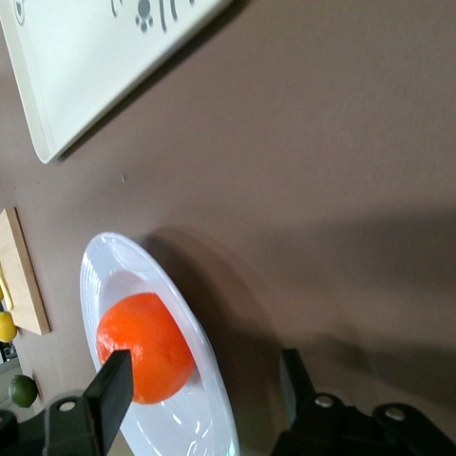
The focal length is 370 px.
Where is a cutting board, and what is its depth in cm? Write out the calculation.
Location: (7, 237)
Edge pixels: (0, 215), (34, 332)
Span in the image = √((34 − 0)² + (332 − 215)²) = 122 px
Actual span ≈ 24.4 cm
Depth = focal length × actual span ÷ span in the image = 370 × 24.4 ÷ 122 = 74.0 cm
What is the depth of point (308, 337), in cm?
18.9
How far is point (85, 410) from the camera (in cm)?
11.0
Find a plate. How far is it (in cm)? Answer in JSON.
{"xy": [191, 423], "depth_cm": 27.7}
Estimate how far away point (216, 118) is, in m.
0.205
